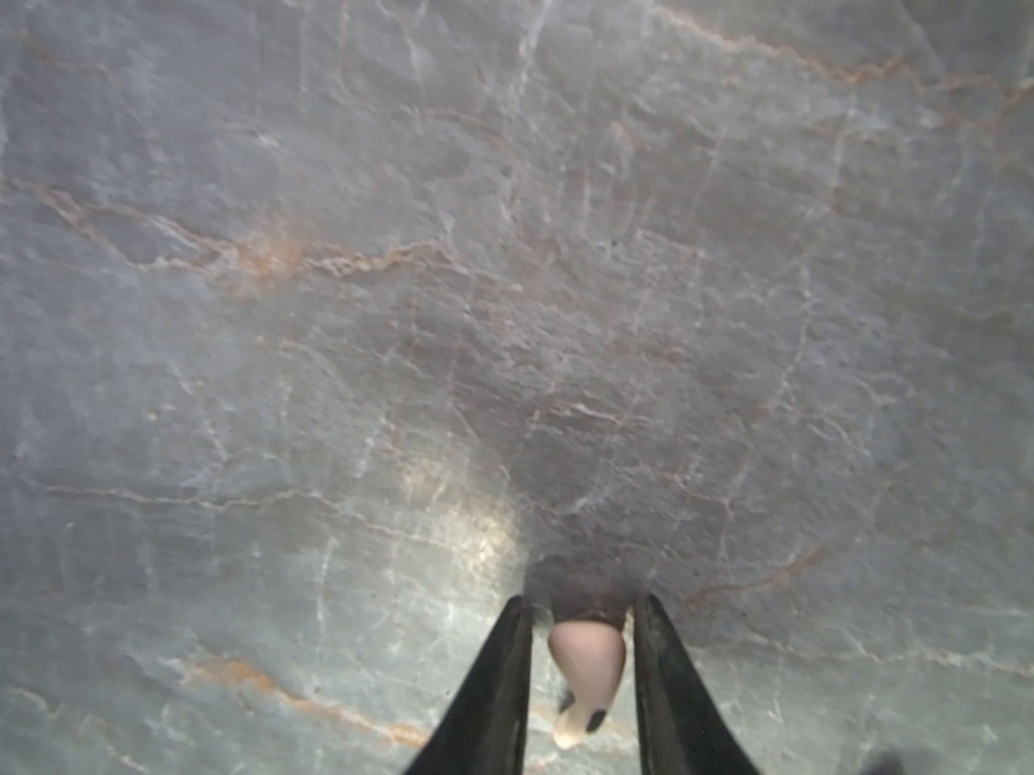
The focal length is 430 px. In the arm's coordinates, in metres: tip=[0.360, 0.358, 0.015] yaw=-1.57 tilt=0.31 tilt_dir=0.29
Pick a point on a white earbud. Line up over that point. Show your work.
White earbud: at (585, 644)
Spot straight below the gripper: (580, 624)
Gap right in the image ≈ 0.002 m
Gap up in the image ≈ -0.001 m
Image right, in the arm's axes = (cos(yaw), sin(yaw)) = (cos(-1.57), sin(-1.57)) = (0.001, -1.000)
Image up, in the arm's axes = (-sin(yaw), cos(yaw)) = (1.000, 0.001)
Move = gap right * image right + gap up * image up = 0.002 * (0.001, -1.000) + (-0.001) * (1.000, 0.001) = (-0.001, -0.002) m
Target = tip + move = (0.360, 0.358) + (-0.001, -0.002) = (0.359, 0.356) m
Length of the move = sqrt((-0.001)^2 + (-0.002)^2) = 0.002 m
Lined up before the move (within 0.02 m)? 0.002 < 0.02, so yes
